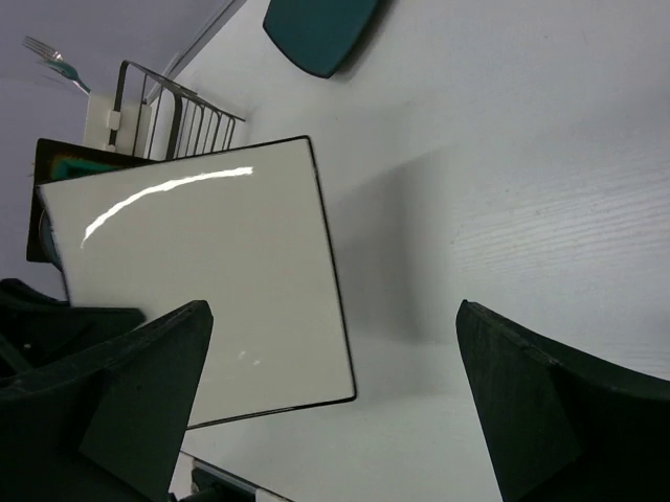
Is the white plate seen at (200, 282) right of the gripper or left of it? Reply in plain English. To grasp the white plate seen at (200, 282), the jaws have to slide left.
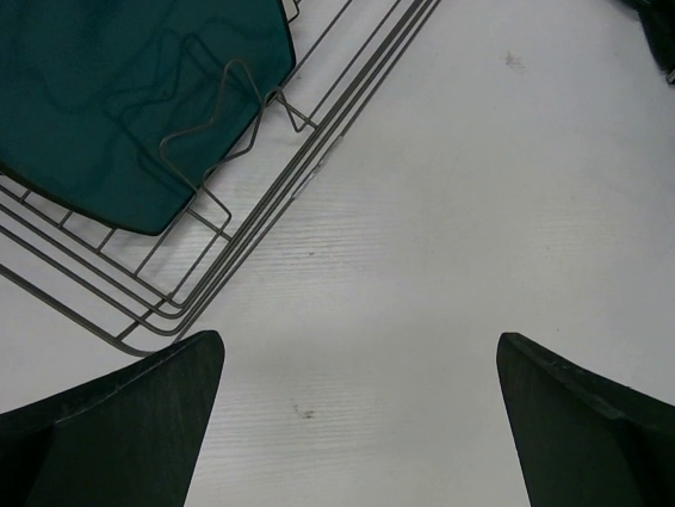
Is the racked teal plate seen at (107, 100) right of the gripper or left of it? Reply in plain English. To grasp the racked teal plate seen at (107, 100), the jaws have to slide left.
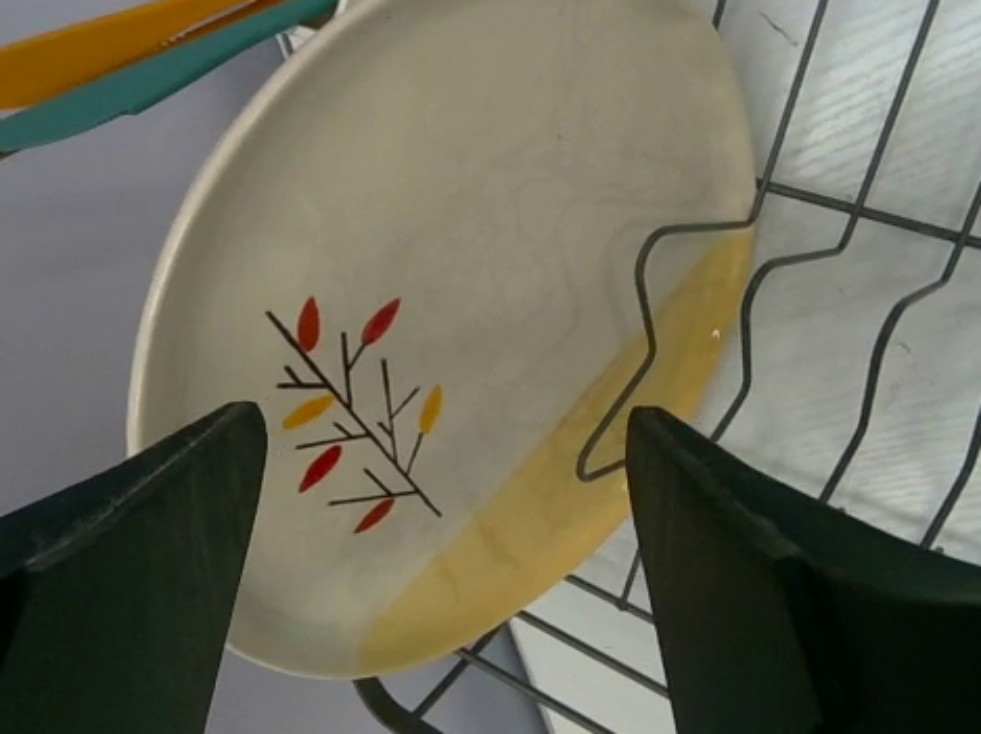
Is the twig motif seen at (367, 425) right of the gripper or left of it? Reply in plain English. To grasp the twig motif seen at (367, 425), the jaws have to slide left.
